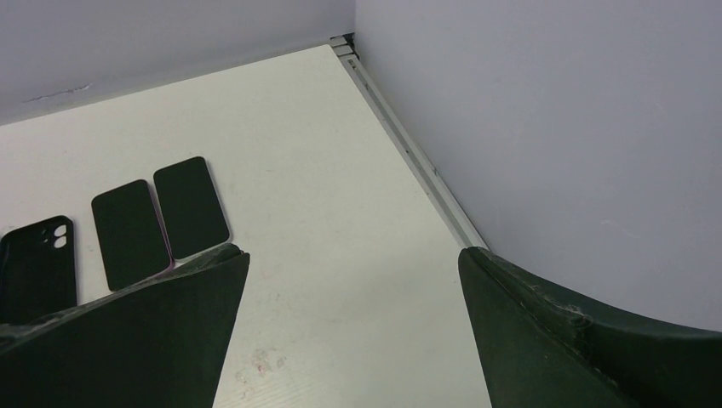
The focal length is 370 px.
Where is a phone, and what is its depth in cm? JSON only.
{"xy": [131, 238], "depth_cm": 44.2}
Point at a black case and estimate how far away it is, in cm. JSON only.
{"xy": [38, 293], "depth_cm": 40.6}
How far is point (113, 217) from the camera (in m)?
0.457
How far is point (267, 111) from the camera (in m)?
0.571
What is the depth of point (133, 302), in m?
0.082
